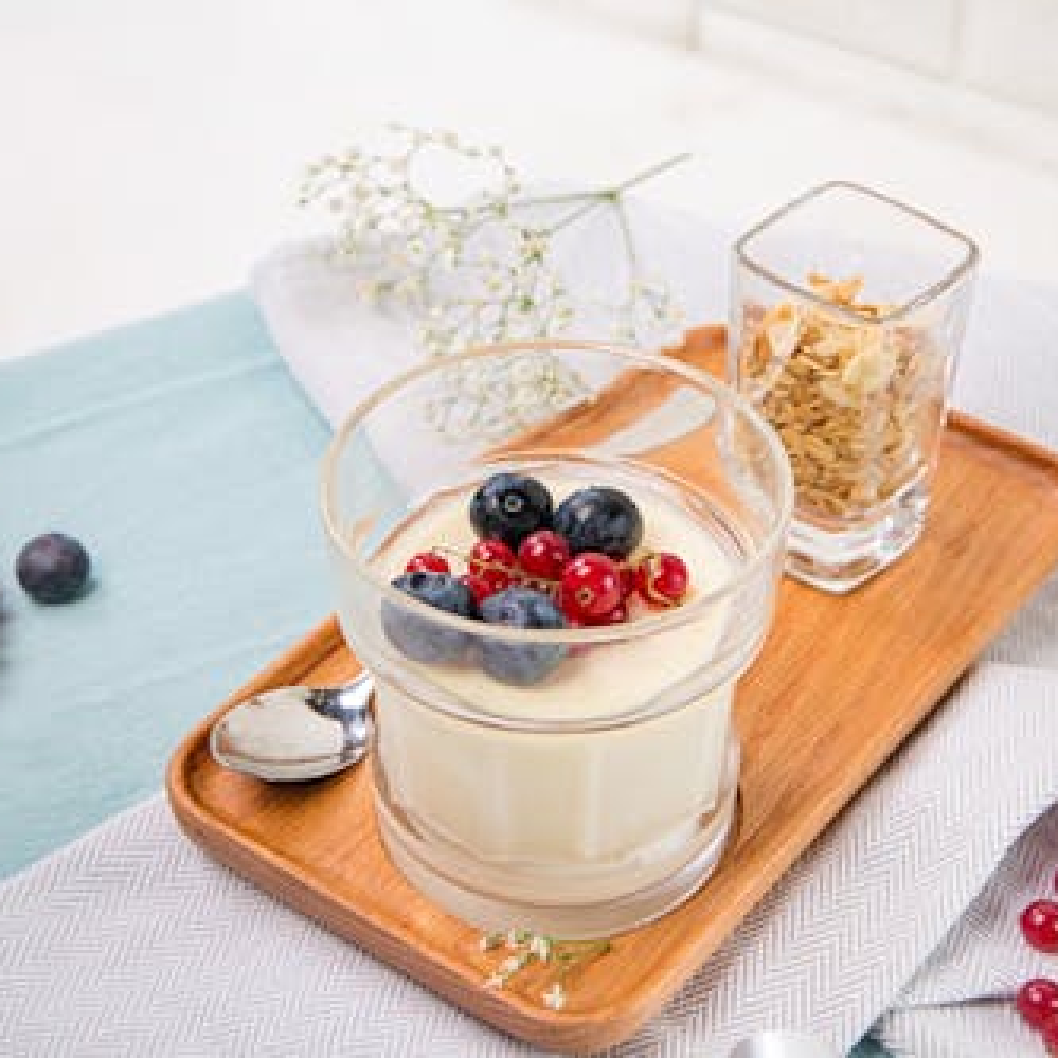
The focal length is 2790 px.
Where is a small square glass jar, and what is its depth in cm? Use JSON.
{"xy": [853, 366], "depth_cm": 55.1}
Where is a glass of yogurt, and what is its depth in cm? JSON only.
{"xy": [563, 697], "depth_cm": 47.2}
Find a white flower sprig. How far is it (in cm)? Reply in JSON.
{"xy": [474, 265], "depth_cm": 65.1}
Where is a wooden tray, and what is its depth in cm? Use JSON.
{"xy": [776, 713], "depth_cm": 54.0}
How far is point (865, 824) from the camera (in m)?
0.52
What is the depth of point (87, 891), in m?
0.51
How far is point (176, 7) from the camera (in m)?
0.84
